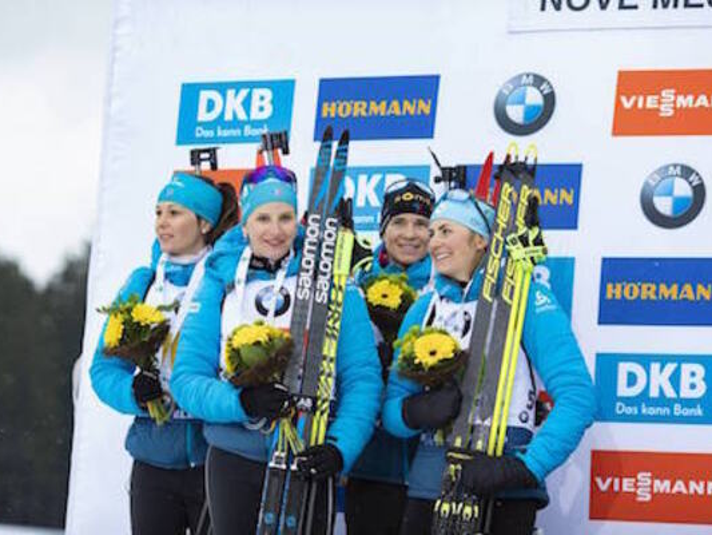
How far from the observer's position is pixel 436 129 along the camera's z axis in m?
14.3

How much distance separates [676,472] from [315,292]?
78.5 inches

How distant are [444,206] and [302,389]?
94cm

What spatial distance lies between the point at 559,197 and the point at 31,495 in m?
55.9

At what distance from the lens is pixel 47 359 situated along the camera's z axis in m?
75.3

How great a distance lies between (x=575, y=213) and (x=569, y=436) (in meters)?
2.44

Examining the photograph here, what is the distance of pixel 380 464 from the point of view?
1259cm

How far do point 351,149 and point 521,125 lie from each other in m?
0.87

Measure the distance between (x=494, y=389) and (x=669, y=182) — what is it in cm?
217

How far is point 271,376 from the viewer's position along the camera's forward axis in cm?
1147

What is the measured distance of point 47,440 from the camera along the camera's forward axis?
71.1 m

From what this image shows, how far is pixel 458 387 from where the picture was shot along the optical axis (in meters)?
11.7

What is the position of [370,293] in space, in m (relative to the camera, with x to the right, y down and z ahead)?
(0.05, 0.09, 12.86)

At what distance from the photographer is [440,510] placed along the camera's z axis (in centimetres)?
1138

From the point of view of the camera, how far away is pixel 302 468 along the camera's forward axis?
450 inches

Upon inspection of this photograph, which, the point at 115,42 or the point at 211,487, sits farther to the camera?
the point at 115,42

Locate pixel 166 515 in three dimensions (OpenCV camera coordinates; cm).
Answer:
(-68, 89, 1285)

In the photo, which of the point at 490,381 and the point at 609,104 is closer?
the point at 490,381

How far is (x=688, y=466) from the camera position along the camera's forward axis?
13.2 m

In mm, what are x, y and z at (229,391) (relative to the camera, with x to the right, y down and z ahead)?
(-406, 395, 11459)

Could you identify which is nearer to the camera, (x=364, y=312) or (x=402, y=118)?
(x=364, y=312)
